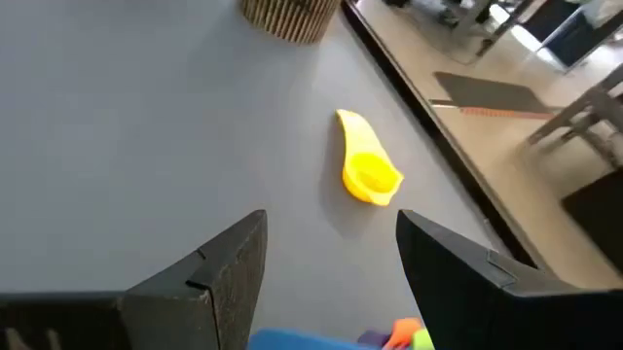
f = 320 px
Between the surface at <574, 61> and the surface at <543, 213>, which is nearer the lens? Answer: surface at <543, 213>
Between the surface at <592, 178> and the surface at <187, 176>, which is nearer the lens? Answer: surface at <187, 176>
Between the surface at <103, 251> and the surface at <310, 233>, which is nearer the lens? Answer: surface at <103, 251>
